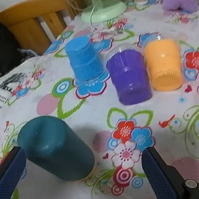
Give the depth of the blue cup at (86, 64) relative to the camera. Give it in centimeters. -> 32.1 cm
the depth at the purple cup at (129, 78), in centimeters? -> 24.7 cm
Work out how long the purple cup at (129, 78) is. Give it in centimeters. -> 9.1 cm
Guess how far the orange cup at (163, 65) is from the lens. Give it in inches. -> 9.3 in
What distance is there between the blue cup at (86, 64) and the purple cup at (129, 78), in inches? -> 4.1 in
